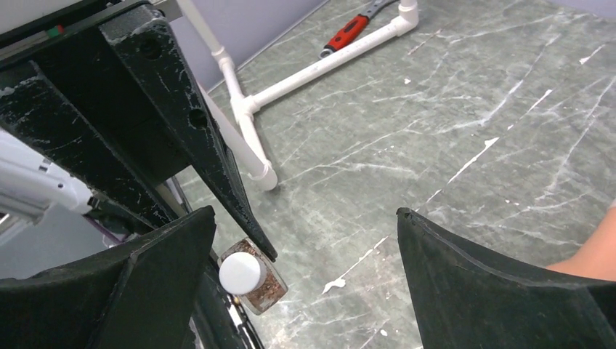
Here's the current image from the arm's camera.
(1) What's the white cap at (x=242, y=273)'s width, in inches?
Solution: 0.7 inches.
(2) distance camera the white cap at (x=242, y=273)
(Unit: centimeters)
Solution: 11.9 centimeters.
